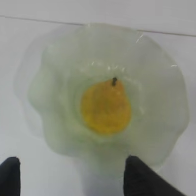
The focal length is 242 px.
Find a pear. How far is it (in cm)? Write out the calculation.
Location: (105, 107)
Endpoints: (96, 83), (113, 133)
Span in the image = √((113 - 96)² + (133 - 83)²) = 53 px
Real span ≈ 6.9 cm
Distance = focal length × real span / span in the image = 242 × 6.9 / 53 = 31.5 cm
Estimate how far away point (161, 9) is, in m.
0.431
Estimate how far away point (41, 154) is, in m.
0.336
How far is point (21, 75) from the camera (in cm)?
36.1
